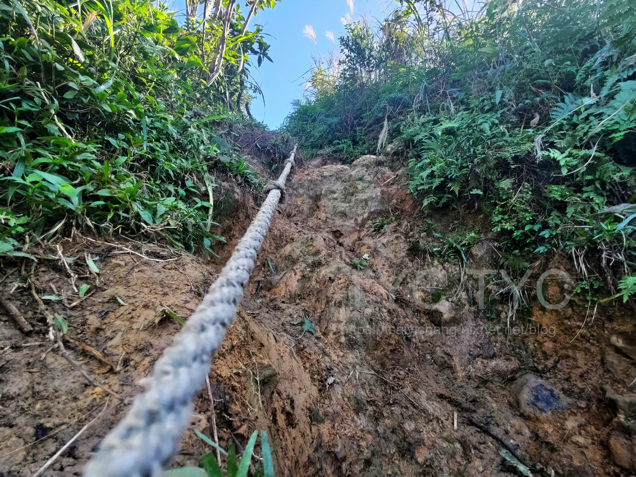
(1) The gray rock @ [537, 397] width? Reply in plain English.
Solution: 106 mm or so.
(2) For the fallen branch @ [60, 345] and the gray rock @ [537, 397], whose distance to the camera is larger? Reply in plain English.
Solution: The gray rock is further.
